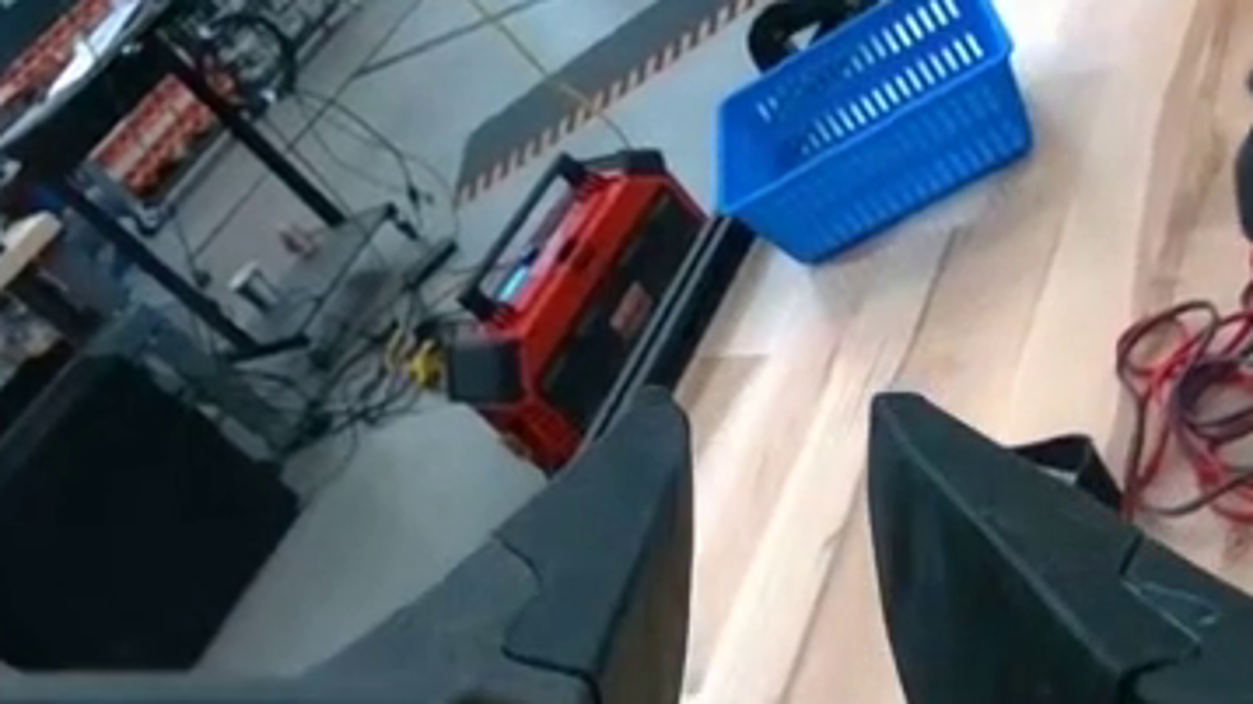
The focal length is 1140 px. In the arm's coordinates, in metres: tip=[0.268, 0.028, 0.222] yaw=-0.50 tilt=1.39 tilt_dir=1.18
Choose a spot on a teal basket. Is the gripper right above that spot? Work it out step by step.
Teal basket: at (873, 162)
Going straight down, the gripper lands: below the picture
Gap right in the picture ≈ -0.025 m
Gap up in the picture ≈ 0.371 m
Picture right, in the arm's axes = (cos(yaw), sin(yaw)) = (cos(-0.50), sin(-0.50)) = (0.878, -0.479)
Picture up, in the arm's axes = (-sin(yaw), cos(yaw)) = (0.479, 0.878)
Move = gap right * picture right + gap up * picture up = -0.025 * (0.878, -0.479) + 0.371 * (0.479, 0.878) = (0.156, 0.338) m
Goal = tip + move = (0.268, 0.028) + (0.156, 0.338) = (0.424, 0.366) m
Distance to move = sqrt(0.156^2 + 0.338^2) = 0.372 m
Lined up (within 0.02 m)? 0.372 >= 0.02, so no
